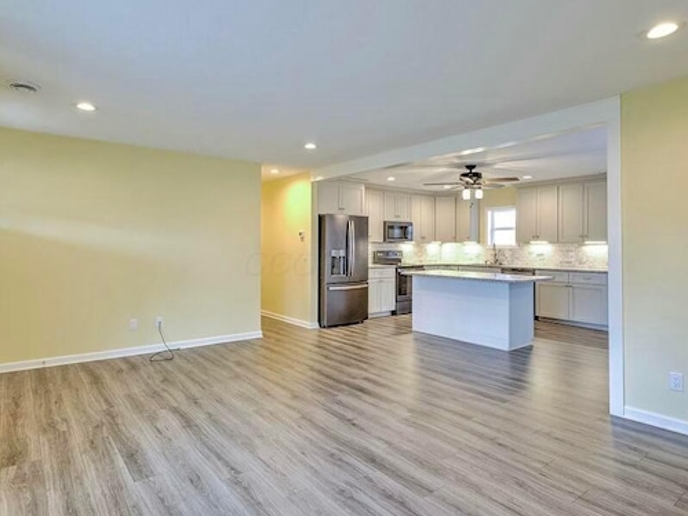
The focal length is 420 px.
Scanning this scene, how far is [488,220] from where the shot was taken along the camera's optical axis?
886 cm

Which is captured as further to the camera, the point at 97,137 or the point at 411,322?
the point at 411,322

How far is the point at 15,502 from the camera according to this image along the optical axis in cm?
213

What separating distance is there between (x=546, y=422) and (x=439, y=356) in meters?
1.90

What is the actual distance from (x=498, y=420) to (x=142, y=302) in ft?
13.9

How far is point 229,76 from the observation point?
296 cm

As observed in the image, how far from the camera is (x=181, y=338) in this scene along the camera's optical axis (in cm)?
543

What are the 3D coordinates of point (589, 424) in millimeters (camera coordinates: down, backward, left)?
(1269, -3225, -1867)

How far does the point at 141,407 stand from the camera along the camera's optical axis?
3.43m

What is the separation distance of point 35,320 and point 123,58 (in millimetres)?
3312

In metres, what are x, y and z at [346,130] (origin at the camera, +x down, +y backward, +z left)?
(-1.34, -4.40, -0.02)

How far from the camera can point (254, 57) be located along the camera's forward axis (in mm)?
2669

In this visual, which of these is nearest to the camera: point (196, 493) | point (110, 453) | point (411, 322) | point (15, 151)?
point (196, 493)

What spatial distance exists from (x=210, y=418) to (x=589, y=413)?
3058 millimetres

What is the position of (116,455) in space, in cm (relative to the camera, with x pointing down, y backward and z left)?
(129, -264, 148)

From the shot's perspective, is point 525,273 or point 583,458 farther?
point 525,273

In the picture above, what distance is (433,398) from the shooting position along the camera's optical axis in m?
3.72

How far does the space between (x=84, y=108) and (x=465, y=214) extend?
7.43 metres

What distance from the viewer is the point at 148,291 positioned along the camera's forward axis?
17.0 ft

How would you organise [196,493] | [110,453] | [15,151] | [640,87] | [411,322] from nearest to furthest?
[196,493] < [110,453] < [640,87] < [15,151] < [411,322]

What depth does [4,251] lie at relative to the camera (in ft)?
14.1

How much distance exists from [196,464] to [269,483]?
1.75ft

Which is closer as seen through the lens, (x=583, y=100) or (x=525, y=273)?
(x=583, y=100)
